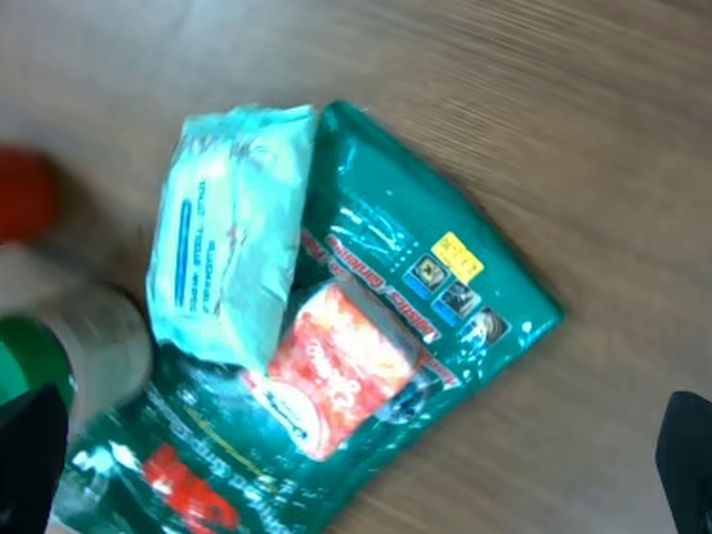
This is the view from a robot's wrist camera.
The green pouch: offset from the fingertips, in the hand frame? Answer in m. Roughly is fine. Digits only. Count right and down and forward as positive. (-0.09, +0.20, +0.16)
